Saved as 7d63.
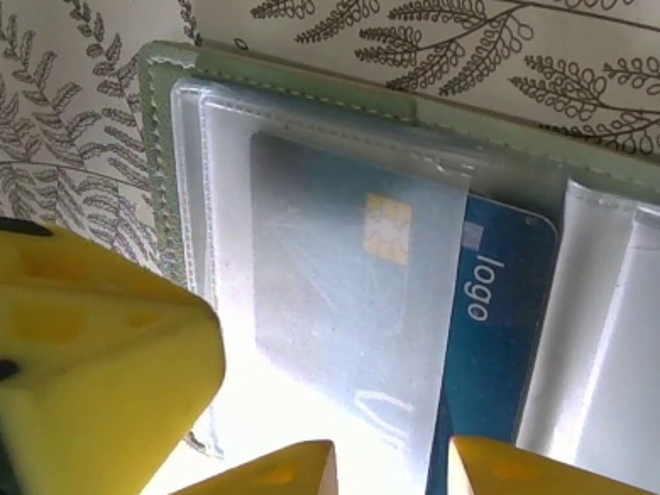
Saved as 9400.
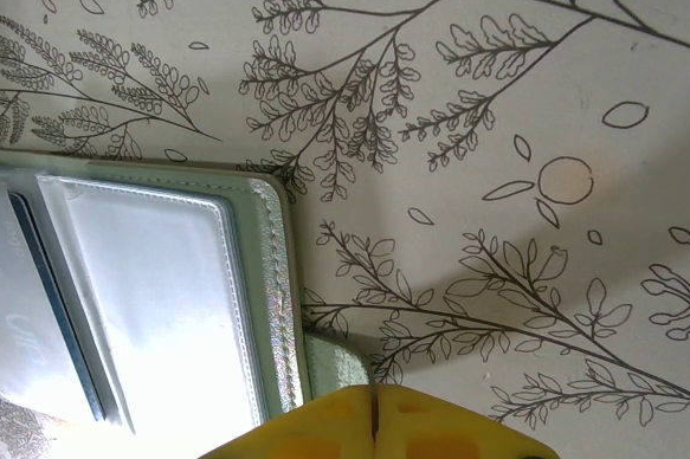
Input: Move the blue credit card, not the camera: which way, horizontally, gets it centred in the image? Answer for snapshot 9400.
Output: right
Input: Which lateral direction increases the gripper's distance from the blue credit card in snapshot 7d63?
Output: left
